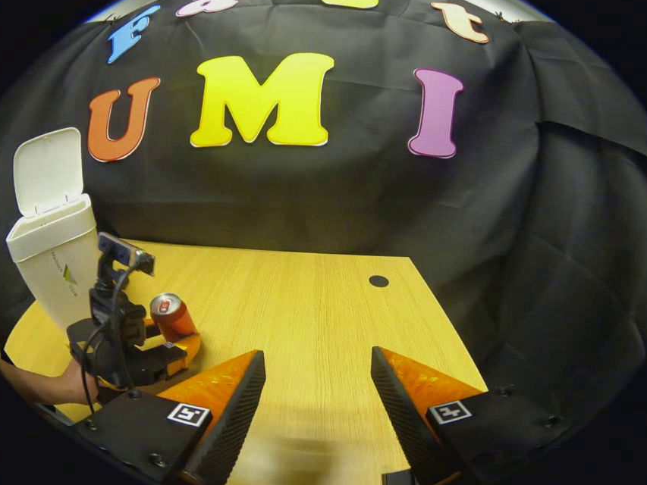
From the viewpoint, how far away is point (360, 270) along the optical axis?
68.8cm

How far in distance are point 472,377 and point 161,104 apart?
41.09 inches

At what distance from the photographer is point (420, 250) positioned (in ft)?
2.433

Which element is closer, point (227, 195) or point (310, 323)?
point (310, 323)

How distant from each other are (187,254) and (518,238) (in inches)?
43.62

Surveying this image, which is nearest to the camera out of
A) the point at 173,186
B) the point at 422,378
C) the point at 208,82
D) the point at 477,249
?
the point at 422,378

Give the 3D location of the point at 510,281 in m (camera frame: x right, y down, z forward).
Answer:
(0.663, 0.154, 0.663)

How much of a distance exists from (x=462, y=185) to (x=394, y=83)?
381 mm

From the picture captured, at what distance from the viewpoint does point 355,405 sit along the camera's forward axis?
297 mm

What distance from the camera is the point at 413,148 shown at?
56.7 centimetres

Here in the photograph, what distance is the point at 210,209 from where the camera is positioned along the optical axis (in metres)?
0.642

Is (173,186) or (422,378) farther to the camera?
(173,186)

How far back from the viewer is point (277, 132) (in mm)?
540

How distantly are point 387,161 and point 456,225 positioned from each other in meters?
0.327

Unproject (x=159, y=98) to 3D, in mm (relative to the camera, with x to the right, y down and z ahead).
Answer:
(-456, -464, 441)

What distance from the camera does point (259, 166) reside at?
0.584 metres

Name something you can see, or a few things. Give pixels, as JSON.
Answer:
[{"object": "garbage bin", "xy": [52, 261]}]

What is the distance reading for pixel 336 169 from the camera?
0.597 metres
